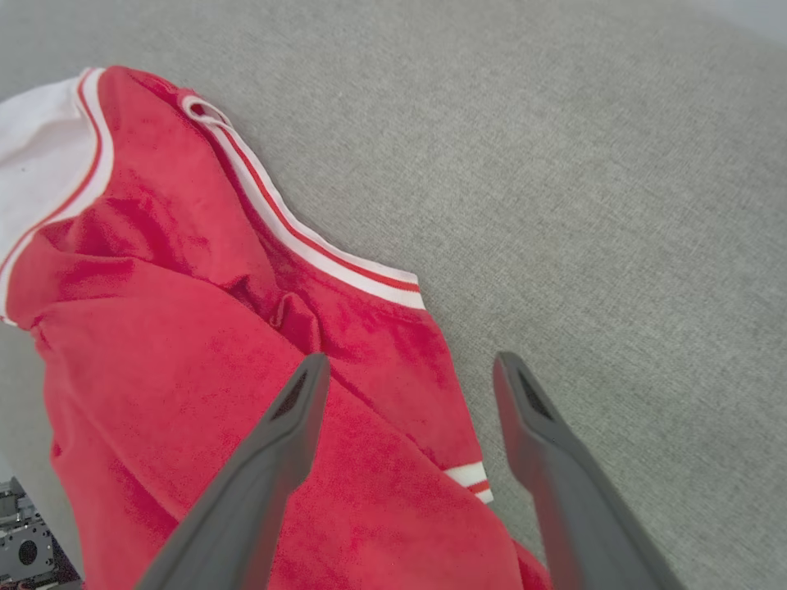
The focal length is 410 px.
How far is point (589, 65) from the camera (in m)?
0.22
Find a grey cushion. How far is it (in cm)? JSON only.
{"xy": [640, 191], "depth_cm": 19.5}
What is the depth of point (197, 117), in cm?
21.0
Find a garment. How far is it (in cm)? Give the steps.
Position in the image: (170, 285)
Edge pixels: (53, 427), (418, 289)
Size in the image = sqrt((418 - 53)^2 + (427 - 289)^2) = 390 px
True size: about 15.5 cm
Depth = focal length * true size / size in the image = 410 * 15.5 / 390 = 16.3 cm
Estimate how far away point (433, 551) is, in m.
0.14
